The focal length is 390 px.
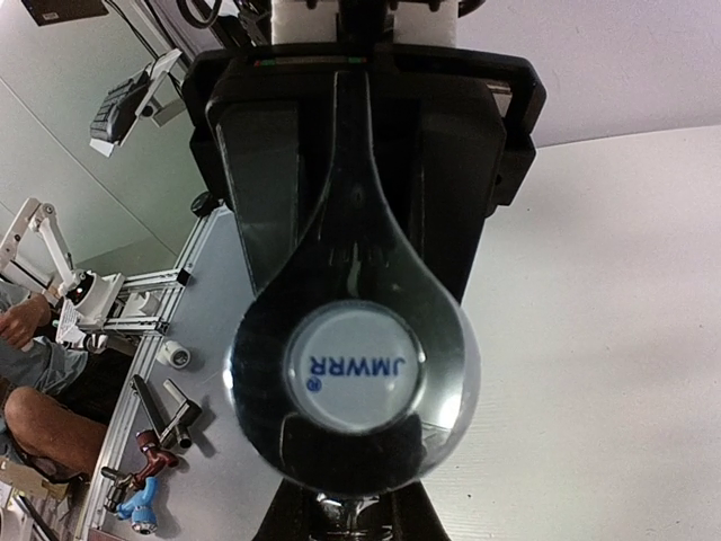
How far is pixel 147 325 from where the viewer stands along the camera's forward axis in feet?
2.311

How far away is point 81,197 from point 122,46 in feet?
2.729

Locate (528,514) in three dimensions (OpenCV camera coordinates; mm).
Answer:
(166, 228, 289)

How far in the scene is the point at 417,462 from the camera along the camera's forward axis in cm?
5.2

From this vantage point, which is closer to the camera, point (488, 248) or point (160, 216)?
point (488, 248)

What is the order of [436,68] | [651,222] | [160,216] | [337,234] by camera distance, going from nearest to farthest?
[337,234] → [436,68] → [651,222] → [160,216]

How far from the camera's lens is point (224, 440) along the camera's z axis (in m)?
0.486

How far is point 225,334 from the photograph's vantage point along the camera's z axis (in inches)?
24.08

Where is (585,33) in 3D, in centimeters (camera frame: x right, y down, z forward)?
(32.6, -33.3, 40.4)

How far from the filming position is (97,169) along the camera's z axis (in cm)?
142.1

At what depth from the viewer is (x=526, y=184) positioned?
20.69 inches

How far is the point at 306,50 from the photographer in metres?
0.088

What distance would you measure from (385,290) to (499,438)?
0.363 m

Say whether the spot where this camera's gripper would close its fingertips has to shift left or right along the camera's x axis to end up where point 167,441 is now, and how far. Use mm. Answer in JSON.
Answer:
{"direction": "left", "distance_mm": 277}

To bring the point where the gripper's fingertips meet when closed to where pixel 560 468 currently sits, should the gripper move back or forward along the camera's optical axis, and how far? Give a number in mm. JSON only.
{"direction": "forward", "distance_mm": 208}

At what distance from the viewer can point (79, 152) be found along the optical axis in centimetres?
133.8

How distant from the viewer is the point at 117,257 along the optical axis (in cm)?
186.7

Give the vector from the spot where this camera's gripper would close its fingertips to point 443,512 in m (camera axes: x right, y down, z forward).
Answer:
(0.088, 0.187, 0.233)

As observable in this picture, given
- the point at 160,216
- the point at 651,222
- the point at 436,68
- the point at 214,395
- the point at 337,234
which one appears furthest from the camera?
the point at 160,216

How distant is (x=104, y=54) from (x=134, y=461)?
4.276ft

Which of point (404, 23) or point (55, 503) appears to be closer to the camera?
point (404, 23)

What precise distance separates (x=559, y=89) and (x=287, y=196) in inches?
23.06

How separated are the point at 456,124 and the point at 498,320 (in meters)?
0.392

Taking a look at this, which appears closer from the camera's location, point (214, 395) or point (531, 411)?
point (531, 411)

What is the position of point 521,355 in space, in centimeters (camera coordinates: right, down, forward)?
(18.4, 9.1, 39.0)

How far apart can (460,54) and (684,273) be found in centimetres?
43.9

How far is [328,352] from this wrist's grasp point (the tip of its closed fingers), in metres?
0.055
